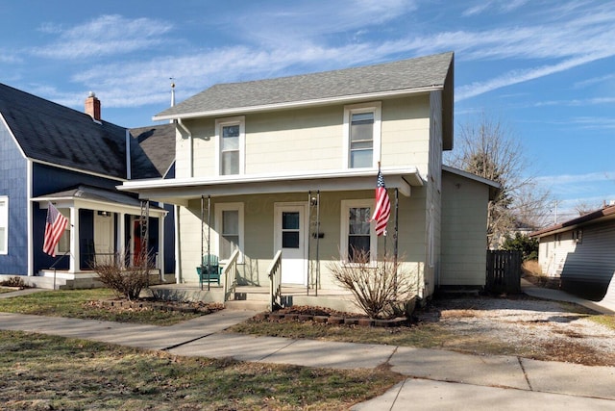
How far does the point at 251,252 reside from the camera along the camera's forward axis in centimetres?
1129

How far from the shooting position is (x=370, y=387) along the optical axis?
4.57 meters

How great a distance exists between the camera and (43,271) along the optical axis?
1380 centimetres

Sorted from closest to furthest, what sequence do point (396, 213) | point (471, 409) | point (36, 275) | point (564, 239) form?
point (471, 409) → point (396, 213) → point (36, 275) → point (564, 239)

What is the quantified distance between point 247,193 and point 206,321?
3376mm

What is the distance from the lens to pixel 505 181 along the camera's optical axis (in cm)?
2553

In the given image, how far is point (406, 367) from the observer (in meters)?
5.28

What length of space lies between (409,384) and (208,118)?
9.37 metres

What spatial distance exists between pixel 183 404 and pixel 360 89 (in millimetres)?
8358

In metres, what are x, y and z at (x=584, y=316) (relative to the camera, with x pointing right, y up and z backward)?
(6.46, -2.57, -9.56)

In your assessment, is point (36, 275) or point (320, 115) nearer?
point (320, 115)

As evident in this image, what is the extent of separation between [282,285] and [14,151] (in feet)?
34.8

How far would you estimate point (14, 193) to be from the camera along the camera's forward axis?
1405 centimetres

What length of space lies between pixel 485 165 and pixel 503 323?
18671mm

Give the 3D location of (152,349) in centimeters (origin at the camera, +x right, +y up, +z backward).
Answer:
(-232, -215, -613)

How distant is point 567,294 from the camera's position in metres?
15.4

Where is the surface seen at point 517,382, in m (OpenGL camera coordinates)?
(2.43, -2.04, -4.74)

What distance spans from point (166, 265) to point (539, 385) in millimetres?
16081

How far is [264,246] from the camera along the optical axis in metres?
11.2

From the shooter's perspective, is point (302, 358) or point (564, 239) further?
point (564, 239)

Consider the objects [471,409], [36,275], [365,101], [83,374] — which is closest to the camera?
[471,409]

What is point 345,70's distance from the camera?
42.3 ft

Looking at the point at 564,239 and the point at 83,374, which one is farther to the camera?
the point at 564,239
